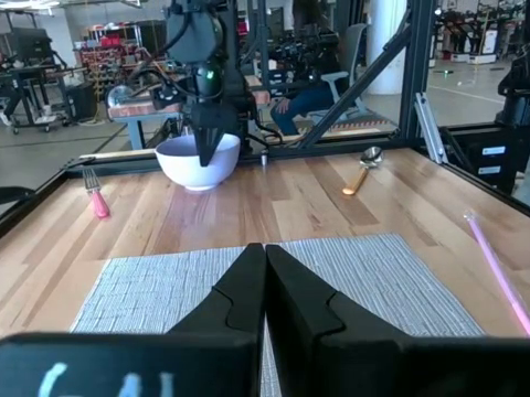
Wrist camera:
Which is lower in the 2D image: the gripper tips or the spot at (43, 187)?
the gripper tips
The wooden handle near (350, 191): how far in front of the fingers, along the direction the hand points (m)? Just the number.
0.390
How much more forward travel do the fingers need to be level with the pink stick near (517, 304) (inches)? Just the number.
5.8
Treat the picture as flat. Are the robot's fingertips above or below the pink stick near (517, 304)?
above
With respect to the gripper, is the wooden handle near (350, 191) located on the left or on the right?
right
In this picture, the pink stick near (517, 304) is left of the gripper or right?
right
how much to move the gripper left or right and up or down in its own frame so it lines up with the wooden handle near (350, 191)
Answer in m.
0.151 right, then 0.106 down
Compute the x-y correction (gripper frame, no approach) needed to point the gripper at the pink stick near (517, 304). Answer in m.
0.219 right, then 0.124 down
